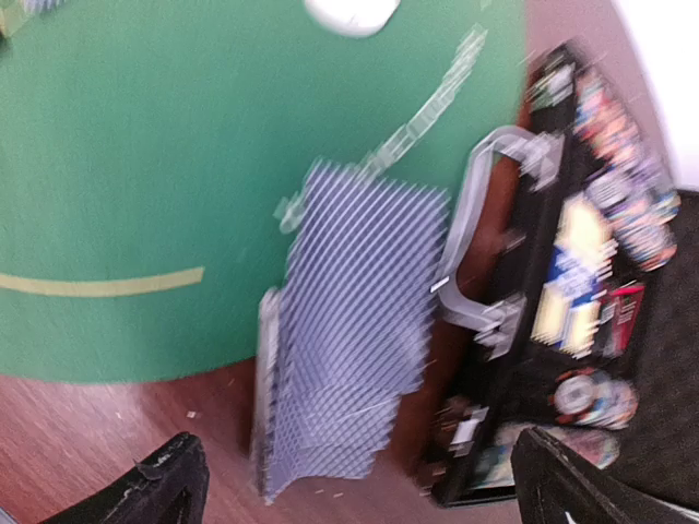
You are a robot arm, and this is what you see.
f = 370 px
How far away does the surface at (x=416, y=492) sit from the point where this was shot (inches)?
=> 7.3 inches
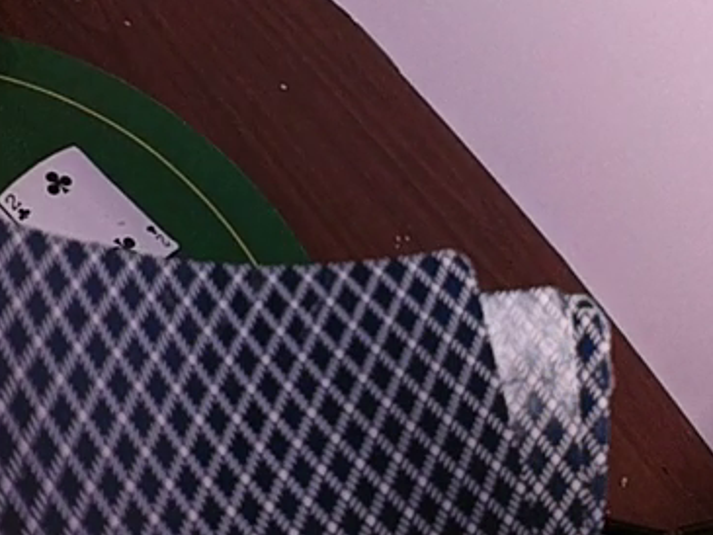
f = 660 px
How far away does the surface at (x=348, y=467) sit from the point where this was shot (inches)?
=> 2.5 inches
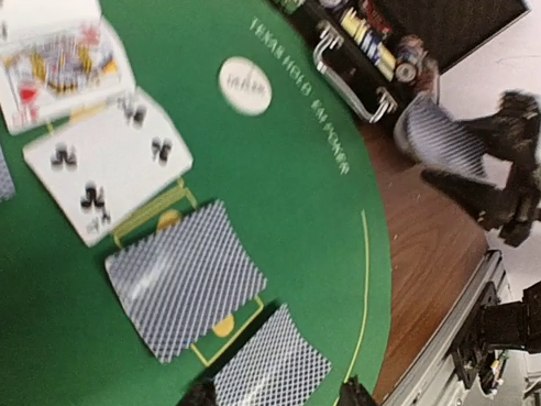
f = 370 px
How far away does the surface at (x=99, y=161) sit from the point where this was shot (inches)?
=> 7.2 inches
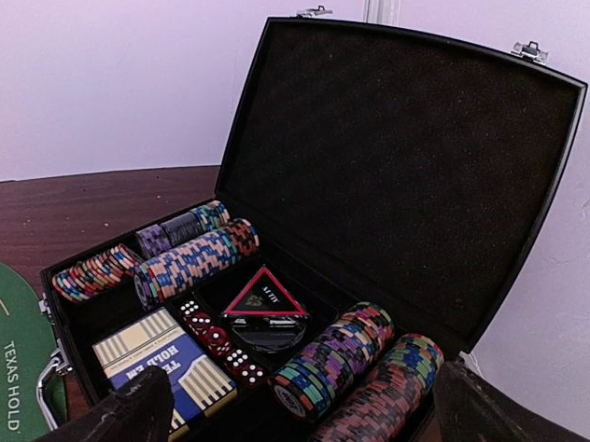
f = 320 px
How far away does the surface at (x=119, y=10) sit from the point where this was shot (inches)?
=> 13.6 inches
